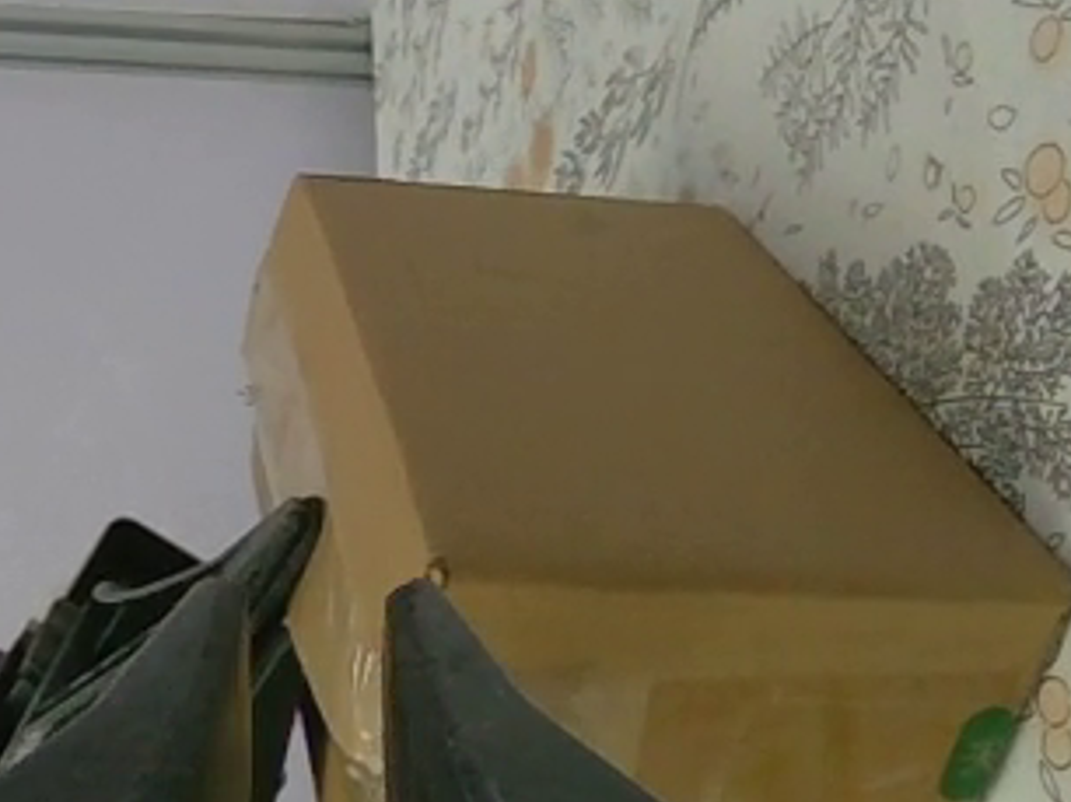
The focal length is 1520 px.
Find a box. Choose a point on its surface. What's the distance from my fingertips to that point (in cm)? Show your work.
Where the fingertips would meet: pixel (317, 613), depth ≈ 14.9 cm
Box: pixel (593, 429), depth ≈ 29.0 cm
Forward = object depth - fingertip depth = 29.0 - 14.9 = 14.1 cm
Right of the fingertips ≈ 5.2 cm
Down from the fingertips ≈ -1.8 cm
Total distance = √(forward² + right² + down²) = √(14.1² + 5.2² + (-1.8)²) = 15.1 cm
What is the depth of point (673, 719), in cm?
26.4
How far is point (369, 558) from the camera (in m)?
0.275
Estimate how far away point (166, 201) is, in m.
0.958
